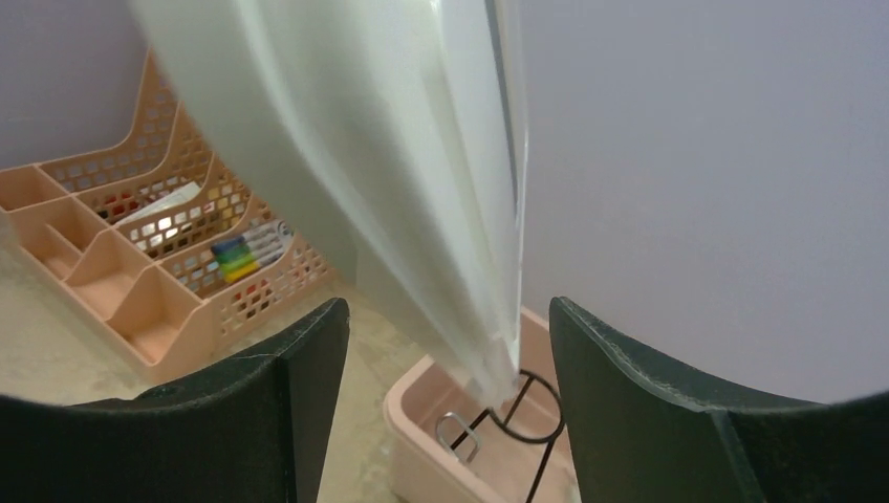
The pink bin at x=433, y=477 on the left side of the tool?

Yes.

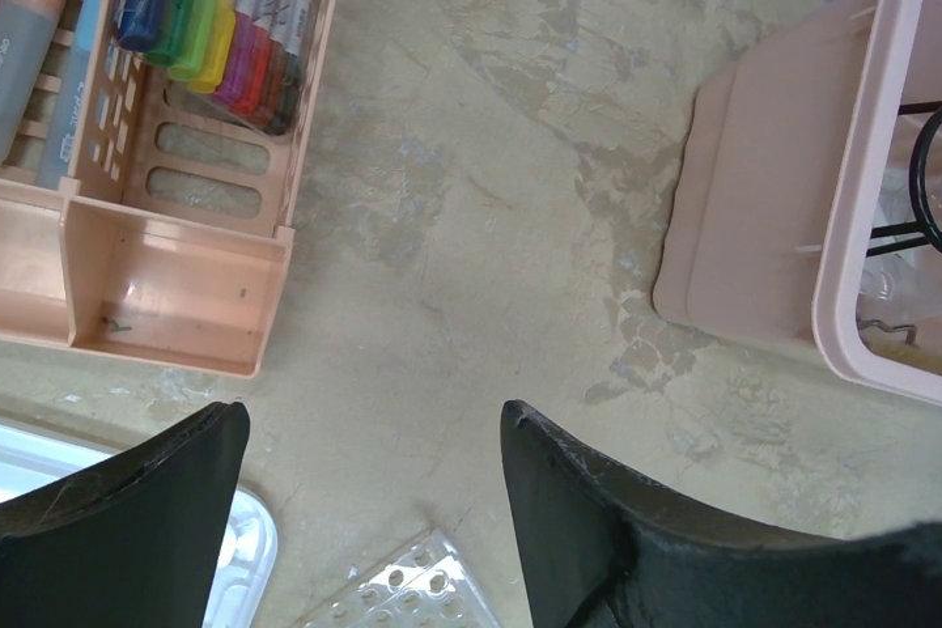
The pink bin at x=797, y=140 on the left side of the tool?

No.

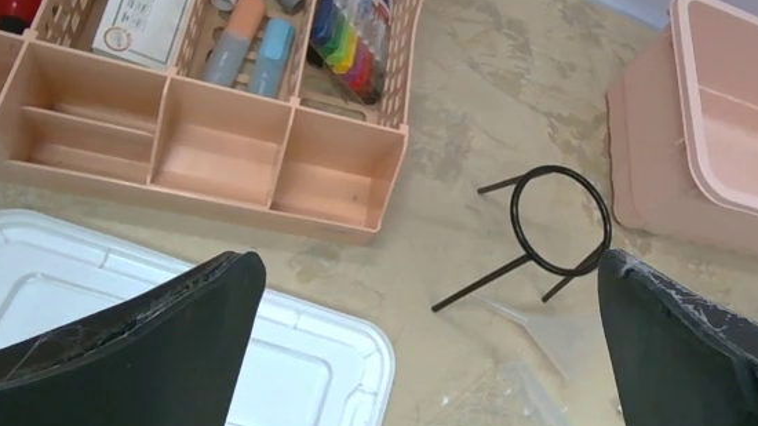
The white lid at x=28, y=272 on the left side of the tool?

Yes.

